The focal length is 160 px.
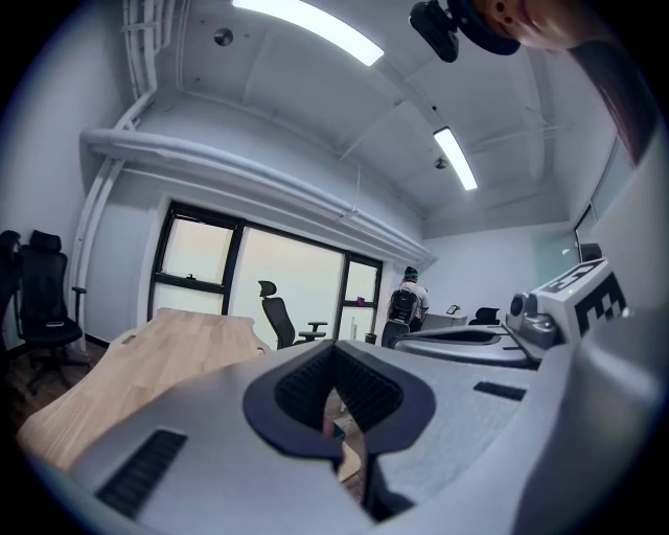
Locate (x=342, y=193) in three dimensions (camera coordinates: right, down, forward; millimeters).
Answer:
(130, -1035, 2159)

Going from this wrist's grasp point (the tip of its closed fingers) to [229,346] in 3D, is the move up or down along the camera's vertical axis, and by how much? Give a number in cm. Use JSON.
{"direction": "down", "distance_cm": 36.6}

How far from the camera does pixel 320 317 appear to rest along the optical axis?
243.0cm

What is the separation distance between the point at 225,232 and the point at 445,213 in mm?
4221

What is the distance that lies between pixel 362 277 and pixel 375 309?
75.8 cm

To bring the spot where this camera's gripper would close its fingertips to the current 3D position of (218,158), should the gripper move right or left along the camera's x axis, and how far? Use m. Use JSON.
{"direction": "left", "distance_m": 0.948}

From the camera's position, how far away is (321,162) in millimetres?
1975

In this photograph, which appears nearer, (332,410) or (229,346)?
(229,346)

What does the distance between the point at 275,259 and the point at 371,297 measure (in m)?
1.973

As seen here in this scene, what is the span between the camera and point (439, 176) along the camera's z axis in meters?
2.355

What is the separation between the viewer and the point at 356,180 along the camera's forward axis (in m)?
2.339

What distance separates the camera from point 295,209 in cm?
187.7

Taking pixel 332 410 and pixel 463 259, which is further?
pixel 463 259

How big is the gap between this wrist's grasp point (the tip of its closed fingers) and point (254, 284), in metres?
2.078

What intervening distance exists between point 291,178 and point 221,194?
2.751 feet

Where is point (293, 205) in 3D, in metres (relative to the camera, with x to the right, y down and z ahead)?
(-0.499, -0.746, 1.857)

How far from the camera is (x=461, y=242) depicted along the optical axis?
270.6cm

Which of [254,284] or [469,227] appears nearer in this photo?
[254,284]

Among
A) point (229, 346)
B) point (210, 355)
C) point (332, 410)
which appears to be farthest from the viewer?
point (332, 410)

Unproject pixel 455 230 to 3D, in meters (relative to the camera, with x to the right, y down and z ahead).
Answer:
(2.616, -0.749, 2.852)

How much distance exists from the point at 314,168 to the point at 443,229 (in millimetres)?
3016

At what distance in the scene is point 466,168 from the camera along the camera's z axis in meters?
1.500

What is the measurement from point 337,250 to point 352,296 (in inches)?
34.49

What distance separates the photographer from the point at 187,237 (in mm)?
1453

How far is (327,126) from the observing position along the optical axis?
5.949 ft

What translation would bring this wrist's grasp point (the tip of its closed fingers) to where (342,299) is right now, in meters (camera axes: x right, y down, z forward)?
(0.142, 0.521, 2.489)

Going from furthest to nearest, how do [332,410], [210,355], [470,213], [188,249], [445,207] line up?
[445,207], [470,213], [188,249], [332,410], [210,355]
